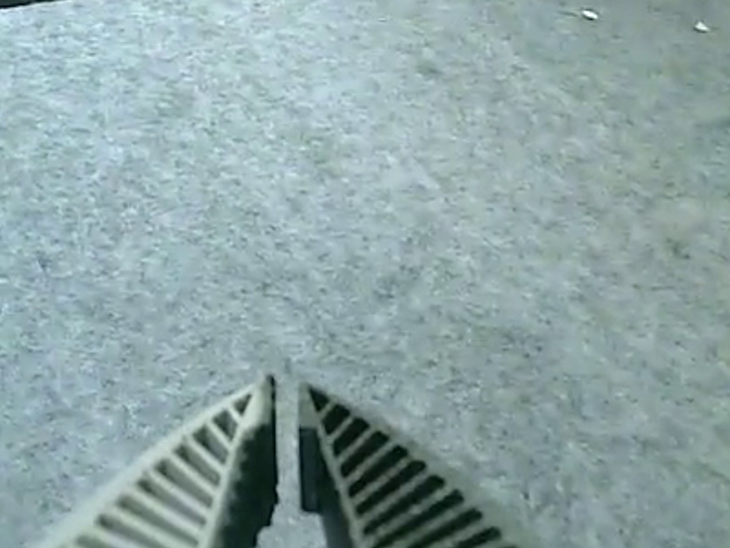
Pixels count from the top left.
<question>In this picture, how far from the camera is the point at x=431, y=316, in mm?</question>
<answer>Around 283mm.</answer>
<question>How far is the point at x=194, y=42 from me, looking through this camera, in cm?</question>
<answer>Looks like 36.8cm.</answer>
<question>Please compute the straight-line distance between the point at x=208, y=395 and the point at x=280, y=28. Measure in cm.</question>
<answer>My estimate is 20.9cm.</answer>
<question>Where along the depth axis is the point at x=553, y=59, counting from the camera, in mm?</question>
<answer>411mm, roughly.</answer>
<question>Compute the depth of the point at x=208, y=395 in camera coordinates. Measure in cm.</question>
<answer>24.7cm or so.</answer>
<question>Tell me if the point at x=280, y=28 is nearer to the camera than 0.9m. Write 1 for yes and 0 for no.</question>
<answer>1</answer>
